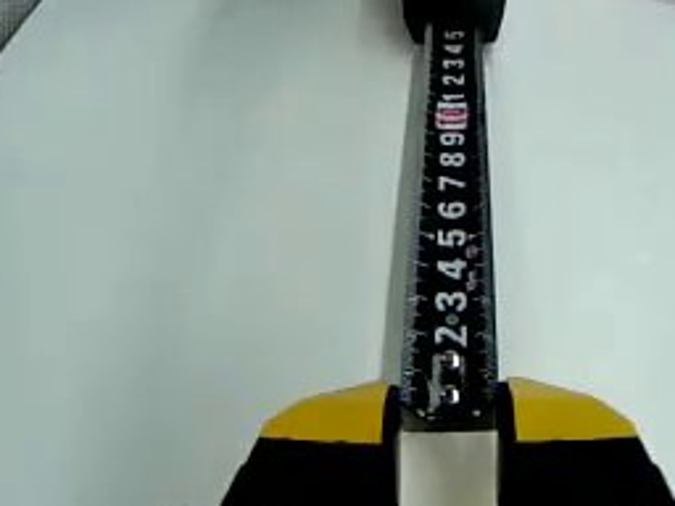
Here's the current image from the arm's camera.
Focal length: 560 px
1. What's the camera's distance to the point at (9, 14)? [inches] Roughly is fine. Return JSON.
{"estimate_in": 12}
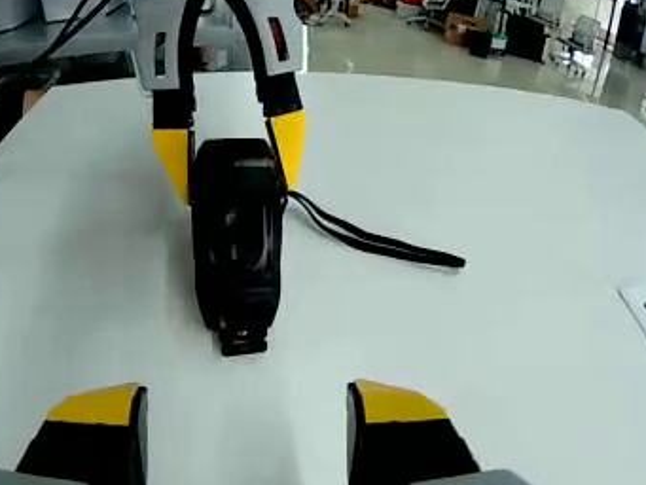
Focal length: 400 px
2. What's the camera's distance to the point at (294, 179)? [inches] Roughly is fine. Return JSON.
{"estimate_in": 9}
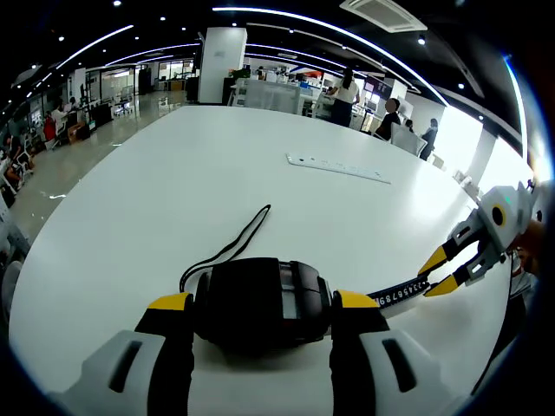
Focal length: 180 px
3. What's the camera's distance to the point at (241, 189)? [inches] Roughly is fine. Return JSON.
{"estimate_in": 11}
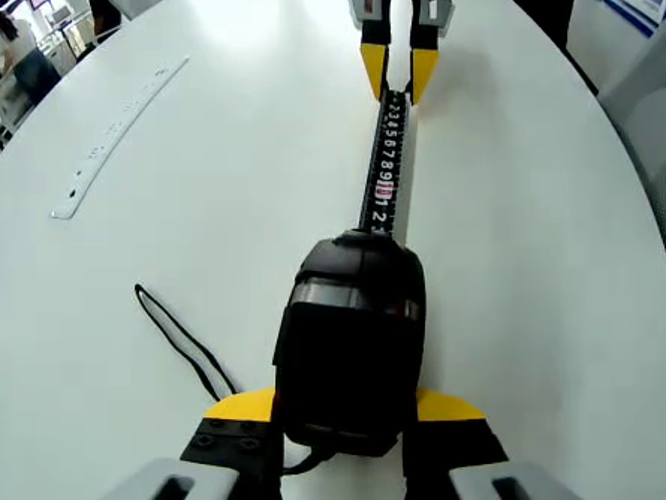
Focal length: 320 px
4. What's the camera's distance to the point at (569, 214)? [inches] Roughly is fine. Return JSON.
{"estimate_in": 7}
